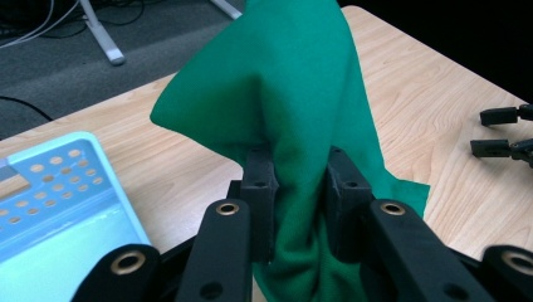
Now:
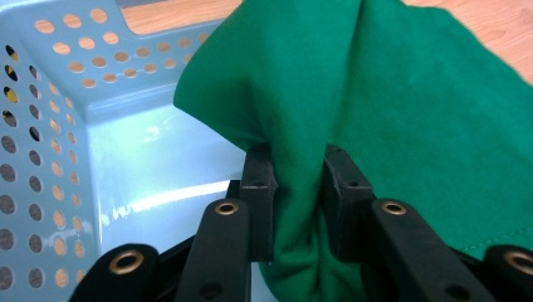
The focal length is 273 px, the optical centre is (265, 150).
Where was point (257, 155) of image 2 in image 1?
on the gripper
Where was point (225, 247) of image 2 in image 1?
on the gripper
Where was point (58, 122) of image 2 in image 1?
out of view
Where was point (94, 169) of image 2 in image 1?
out of view
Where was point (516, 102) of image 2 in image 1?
hidden
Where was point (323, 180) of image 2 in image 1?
on the gripper
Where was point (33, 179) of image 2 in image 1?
out of view
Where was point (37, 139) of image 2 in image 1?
out of view
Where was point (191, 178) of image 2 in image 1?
out of view
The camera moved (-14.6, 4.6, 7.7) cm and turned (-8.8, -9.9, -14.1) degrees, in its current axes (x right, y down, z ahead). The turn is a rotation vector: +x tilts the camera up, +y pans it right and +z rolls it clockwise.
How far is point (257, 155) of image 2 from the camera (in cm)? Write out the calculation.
In image 1: it moves with the camera, so can't triangulate
Depth by eye ≈ 9.8 cm
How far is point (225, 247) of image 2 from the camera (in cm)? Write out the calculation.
In image 1: it moves with the camera, so can't triangulate
Depth by eye ≈ 5.8 cm
